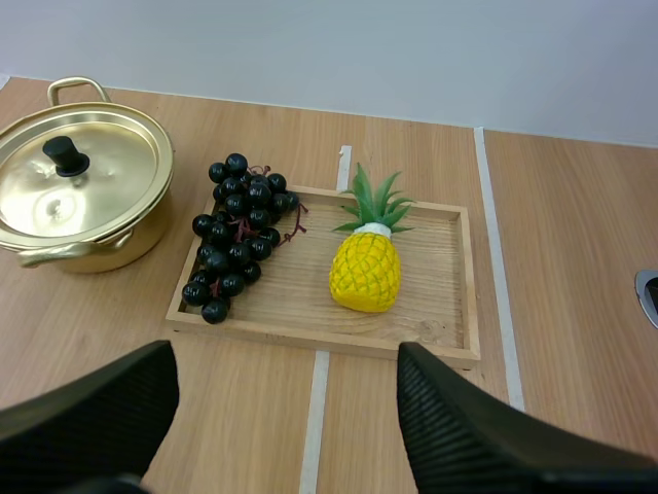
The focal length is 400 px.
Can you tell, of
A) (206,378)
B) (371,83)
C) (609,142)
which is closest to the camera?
(206,378)

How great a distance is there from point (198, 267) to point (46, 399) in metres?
0.294

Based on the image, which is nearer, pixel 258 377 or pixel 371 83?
pixel 258 377

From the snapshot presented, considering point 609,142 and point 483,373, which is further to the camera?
point 609,142

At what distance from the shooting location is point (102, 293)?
1.189 feet

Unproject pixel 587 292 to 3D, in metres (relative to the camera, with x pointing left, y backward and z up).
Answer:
(-0.249, -0.386, -0.041)

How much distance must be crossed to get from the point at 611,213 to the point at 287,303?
370 millimetres

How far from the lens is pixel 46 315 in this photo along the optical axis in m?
0.349

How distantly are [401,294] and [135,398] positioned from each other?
11.58 inches

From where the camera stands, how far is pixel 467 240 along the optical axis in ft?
1.255

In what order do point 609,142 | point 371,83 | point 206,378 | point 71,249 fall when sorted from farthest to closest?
point 609,142
point 371,83
point 206,378
point 71,249

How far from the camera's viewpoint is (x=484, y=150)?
48.2cm

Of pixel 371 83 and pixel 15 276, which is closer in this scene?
pixel 15 276

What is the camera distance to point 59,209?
321 mm

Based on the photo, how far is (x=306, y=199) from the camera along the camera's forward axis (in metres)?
0.411

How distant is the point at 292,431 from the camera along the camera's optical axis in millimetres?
309

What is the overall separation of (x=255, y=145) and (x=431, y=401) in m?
0.428

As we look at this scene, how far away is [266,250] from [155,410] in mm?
251

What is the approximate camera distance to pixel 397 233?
0.403 metres

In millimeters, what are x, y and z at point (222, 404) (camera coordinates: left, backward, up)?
(87, -317, -123)

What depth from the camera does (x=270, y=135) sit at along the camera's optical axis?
480mm

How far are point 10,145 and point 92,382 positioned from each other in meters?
0.382

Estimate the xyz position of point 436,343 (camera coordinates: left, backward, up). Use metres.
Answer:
(-0.090, -0.344, -0.080)
